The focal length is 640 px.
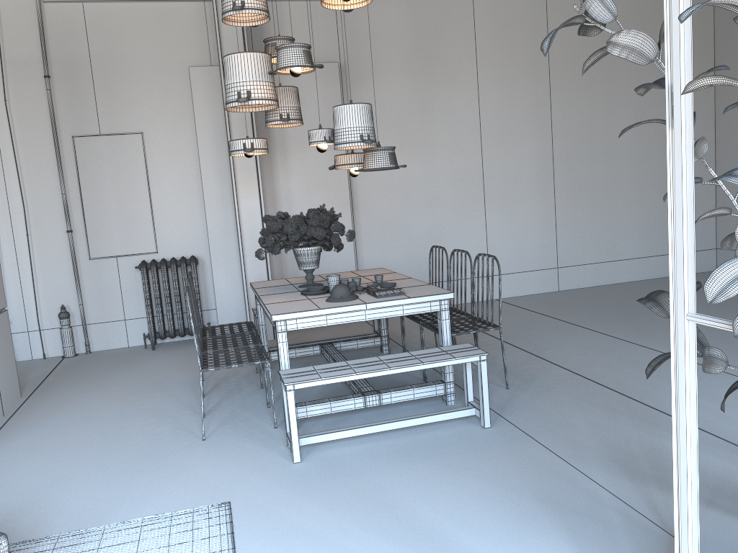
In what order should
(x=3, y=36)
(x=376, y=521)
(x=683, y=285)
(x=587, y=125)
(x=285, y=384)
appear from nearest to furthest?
(x=683, y=285)
(x=376, y=521)
(x=285, y=384)
(x=3, y=36)
(x=587, y=125)

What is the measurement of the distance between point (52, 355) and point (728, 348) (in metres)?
6.65

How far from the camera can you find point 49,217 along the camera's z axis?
685 centimetres

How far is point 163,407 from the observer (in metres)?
4.92

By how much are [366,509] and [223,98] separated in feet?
15.8

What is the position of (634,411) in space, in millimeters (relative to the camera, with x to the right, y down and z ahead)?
(1680, 855, 4043)

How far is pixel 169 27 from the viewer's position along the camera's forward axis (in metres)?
6.95

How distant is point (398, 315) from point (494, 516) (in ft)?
5.39

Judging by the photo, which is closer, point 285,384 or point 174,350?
point 285,384

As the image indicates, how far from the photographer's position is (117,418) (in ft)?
15.5

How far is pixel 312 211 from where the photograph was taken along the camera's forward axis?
518 cm

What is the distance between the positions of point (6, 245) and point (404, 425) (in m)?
5.10

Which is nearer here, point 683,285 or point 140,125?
point 683,285

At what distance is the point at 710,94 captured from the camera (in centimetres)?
878

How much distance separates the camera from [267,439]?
13.4ft

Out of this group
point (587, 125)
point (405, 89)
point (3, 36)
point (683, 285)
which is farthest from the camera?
point (587, 125)

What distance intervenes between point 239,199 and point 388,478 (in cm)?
410

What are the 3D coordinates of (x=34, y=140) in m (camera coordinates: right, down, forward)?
(-3.53, -1.44, 6.74)

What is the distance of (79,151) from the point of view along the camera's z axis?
6.85m

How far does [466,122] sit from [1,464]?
240 inches

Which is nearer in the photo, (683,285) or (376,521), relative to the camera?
(683,285)

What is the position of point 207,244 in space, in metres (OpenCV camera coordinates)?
(-1.85, -0.37, 7.30)

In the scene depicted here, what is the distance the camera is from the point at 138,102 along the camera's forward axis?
6950 mm
